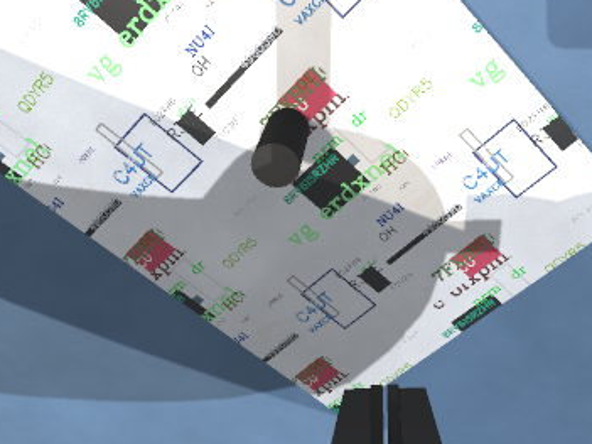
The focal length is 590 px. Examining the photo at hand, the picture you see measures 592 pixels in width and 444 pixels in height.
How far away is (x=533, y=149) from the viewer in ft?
0.666

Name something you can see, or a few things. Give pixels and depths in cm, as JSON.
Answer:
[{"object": "cap", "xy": [280, 147], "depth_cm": 18.0}, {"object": "book", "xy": [171, 54], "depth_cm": 20.2}]

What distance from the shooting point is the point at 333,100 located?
203mm

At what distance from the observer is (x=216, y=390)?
295 millimetres

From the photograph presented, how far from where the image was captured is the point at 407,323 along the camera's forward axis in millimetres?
249

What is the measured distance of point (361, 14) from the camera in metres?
0.187

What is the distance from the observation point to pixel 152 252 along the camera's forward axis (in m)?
0.244

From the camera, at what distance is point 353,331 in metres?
0.254
